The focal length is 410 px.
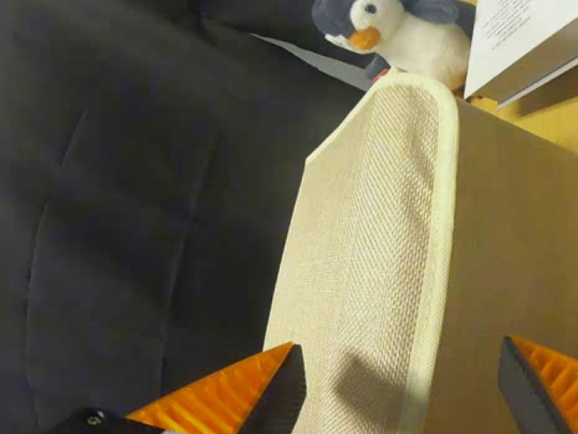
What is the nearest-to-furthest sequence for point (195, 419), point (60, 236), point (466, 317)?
point (195, 419) → point (466, 317) → point (60, 236)

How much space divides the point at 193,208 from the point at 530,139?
804 millimetres

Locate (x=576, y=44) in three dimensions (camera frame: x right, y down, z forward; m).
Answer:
(0.168, -0.122, 0.182)

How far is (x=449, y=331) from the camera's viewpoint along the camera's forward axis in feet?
0.57

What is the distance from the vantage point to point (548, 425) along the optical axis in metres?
0.08

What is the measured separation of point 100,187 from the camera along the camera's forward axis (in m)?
0.89

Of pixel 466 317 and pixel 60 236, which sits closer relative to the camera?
pixel 466 317

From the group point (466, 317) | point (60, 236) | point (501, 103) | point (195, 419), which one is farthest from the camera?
point (60, 236)

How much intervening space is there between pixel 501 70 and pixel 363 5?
6.96 inches

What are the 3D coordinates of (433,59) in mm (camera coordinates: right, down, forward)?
(146, -194, 384)

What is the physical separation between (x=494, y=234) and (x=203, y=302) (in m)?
0.81

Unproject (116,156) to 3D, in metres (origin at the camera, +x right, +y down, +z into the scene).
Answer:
(-0.418, -0.150, 0.899)

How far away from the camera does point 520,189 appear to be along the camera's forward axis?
0.676ft

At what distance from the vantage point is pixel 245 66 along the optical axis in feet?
3.17

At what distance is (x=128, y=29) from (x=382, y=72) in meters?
0.80

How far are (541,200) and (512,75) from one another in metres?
0.12

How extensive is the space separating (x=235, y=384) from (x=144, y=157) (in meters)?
0.88

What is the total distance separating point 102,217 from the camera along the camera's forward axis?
882mm

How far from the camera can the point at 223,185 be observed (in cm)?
94.5

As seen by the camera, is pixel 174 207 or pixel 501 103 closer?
pixel 501 103

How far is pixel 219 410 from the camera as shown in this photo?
103 mm

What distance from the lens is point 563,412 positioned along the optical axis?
0.255 feet

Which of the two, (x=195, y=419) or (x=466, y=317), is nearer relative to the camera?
(x=195, y=419)
